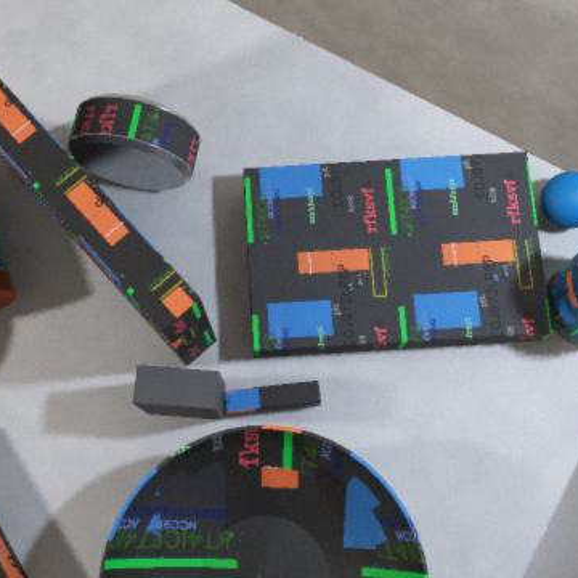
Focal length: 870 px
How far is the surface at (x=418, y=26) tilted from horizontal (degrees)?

90

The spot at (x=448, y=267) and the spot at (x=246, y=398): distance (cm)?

16.0

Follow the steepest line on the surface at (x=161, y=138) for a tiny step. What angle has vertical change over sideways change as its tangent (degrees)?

36

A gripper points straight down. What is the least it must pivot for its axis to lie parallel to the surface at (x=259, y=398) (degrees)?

89

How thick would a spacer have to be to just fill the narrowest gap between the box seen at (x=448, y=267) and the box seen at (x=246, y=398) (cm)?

2.0

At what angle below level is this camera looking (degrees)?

76

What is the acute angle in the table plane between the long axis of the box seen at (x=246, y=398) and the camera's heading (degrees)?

81

